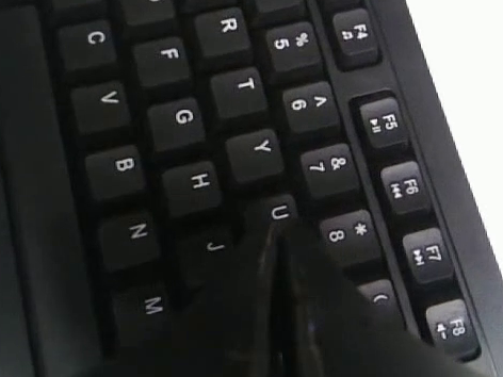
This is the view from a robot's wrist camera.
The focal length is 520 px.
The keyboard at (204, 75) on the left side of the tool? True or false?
true
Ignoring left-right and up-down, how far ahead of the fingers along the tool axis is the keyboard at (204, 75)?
5.2 centimeters
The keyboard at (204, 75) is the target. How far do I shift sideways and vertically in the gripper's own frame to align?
2.1 centimeters to the left and 3.7 centimeters up
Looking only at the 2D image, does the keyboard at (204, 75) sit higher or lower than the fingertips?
higher
